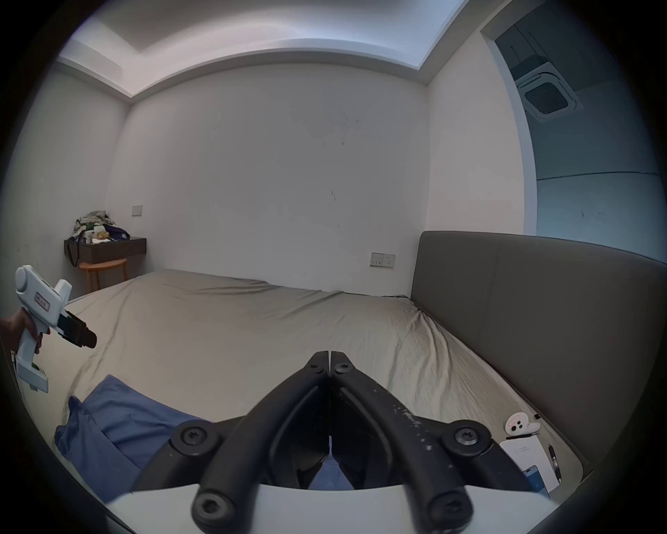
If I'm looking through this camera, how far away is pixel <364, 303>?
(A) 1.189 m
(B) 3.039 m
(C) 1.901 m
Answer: A
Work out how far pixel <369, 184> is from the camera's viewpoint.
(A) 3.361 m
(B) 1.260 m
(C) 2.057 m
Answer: B
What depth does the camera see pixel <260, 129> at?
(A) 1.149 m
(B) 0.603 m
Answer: A
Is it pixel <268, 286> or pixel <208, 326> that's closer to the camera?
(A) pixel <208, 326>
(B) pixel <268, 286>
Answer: A
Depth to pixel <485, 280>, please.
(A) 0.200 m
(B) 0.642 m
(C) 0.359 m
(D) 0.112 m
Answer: B
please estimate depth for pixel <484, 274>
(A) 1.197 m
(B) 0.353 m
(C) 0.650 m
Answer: C
